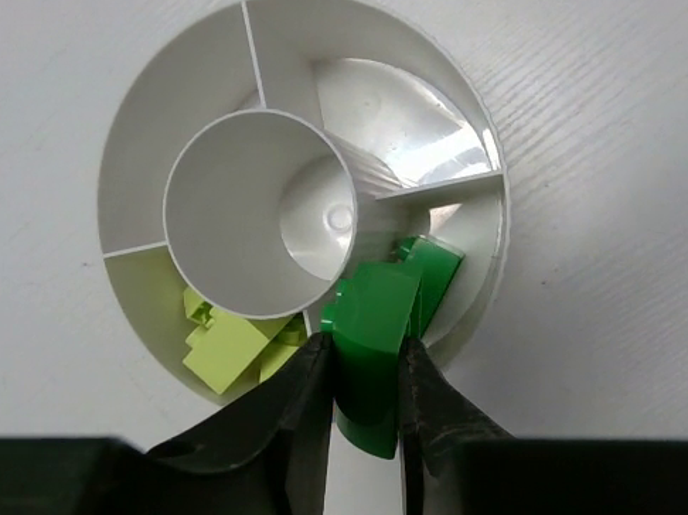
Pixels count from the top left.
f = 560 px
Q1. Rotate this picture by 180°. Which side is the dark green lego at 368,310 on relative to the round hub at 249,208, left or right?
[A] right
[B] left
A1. B

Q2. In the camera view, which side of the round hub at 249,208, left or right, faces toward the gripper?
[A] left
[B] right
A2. B

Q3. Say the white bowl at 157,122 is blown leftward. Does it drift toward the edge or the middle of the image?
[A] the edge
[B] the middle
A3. A

